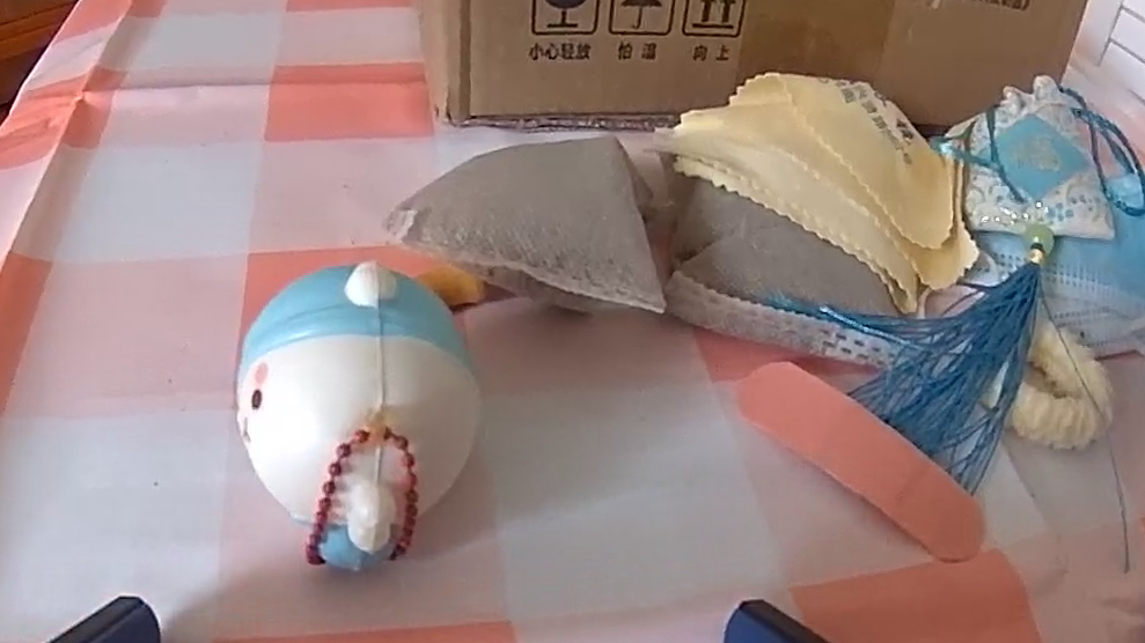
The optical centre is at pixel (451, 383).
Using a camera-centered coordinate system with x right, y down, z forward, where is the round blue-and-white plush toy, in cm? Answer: (-1.4, 0.2, 13.6)
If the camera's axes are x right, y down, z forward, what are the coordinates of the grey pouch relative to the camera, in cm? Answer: (1.9, -3.5, 18.2)
